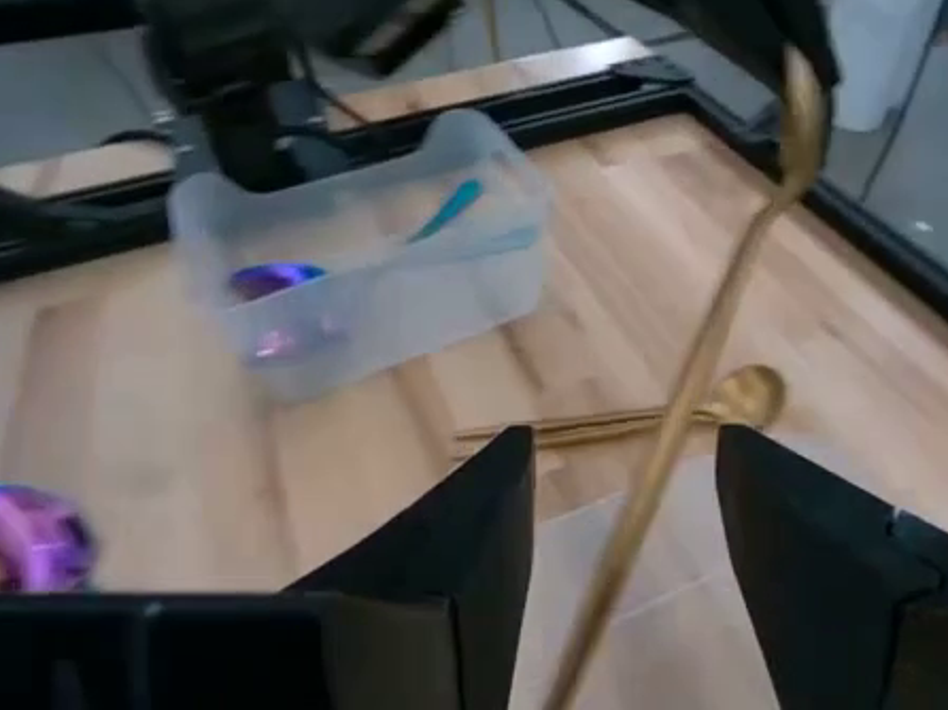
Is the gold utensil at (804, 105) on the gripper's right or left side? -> right
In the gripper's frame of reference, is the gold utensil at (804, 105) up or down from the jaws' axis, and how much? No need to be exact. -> 0.05 meters up
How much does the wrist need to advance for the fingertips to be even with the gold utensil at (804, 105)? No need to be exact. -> about 0.08 meters
